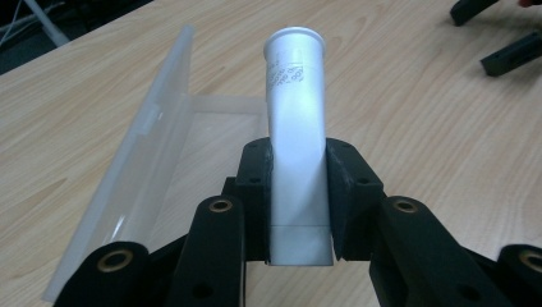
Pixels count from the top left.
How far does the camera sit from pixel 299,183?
92 mm

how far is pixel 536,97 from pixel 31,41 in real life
1782 mm

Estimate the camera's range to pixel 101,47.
322 mm

